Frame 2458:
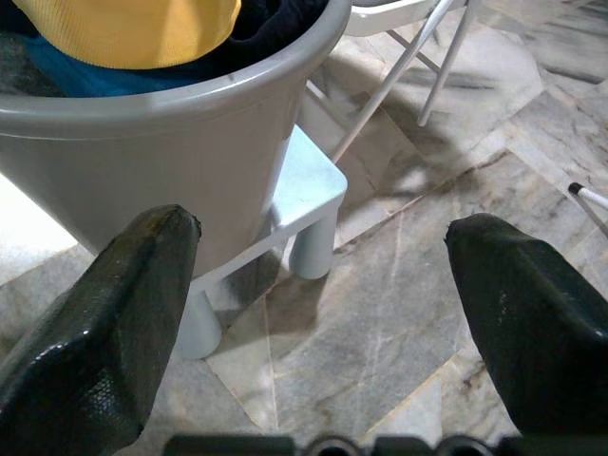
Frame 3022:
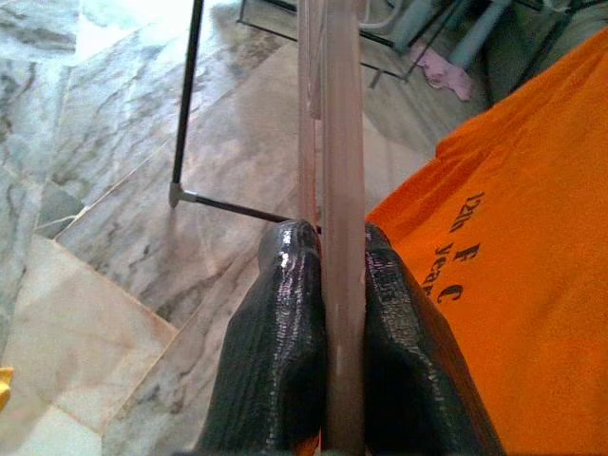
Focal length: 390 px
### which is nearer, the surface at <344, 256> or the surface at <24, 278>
The surface at <344, 256>

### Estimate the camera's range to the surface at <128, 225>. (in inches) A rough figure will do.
About 32 in

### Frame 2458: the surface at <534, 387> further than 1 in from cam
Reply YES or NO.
YES

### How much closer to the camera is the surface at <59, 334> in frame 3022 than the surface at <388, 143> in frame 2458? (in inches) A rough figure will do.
13 in

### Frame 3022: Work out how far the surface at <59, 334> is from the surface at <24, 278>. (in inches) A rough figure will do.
About 5 in

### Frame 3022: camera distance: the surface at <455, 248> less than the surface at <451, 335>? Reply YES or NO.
NO

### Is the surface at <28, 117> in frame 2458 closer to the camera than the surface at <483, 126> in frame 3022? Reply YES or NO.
YES

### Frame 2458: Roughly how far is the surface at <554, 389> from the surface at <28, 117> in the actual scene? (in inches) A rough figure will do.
About 8 in

